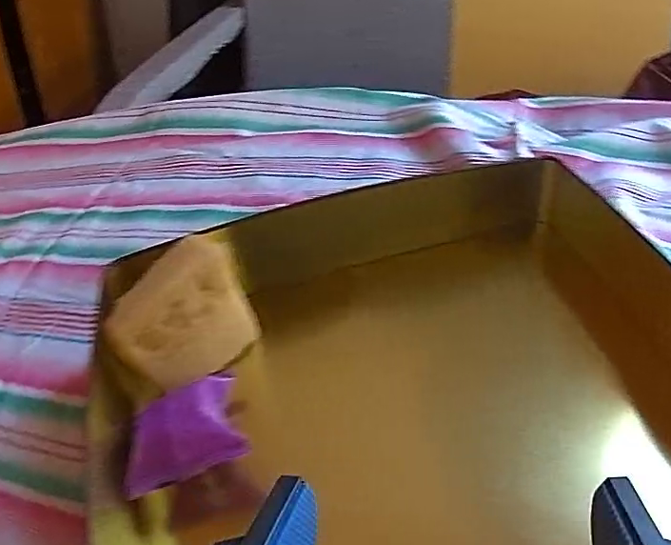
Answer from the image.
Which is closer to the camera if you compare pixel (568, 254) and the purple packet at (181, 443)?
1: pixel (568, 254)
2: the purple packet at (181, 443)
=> 2: the purple packet at (181, 443)
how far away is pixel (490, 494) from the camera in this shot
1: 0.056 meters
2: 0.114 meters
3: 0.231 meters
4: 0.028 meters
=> 3: 0.231 meters
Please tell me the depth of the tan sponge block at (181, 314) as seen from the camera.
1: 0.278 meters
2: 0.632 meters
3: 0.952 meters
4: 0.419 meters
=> 1: 0.278 meters
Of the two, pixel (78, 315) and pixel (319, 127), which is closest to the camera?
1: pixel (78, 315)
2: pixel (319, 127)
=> 1: pixel (78, 315)
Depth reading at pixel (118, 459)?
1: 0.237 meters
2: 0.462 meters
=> 1: 0.237 meters
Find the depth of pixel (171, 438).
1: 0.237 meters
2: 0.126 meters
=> 1: 0.237 meters
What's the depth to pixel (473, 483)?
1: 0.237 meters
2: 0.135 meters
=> 1: 0.237 meters
